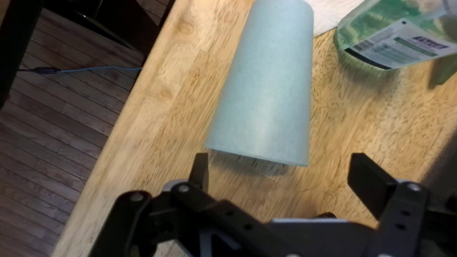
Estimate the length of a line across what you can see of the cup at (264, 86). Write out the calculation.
True size ~ 7.0 cm
Edges: (223, 85), (310, 88)
Size in the image = sqrt((310 - 223)**2 + (88 - 85)**2) = 87 px
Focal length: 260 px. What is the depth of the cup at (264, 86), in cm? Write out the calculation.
Depth = focal length * true size / size in the image = 260 * 7.0 / 87 = 20.9 cm
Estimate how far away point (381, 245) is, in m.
0.07
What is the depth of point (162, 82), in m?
0.26
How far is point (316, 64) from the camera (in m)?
0.26
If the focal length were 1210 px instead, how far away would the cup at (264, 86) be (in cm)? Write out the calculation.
Depth = focal length * true size / size in the image = 1210 * 7.0 / 87 = 97.4 cm
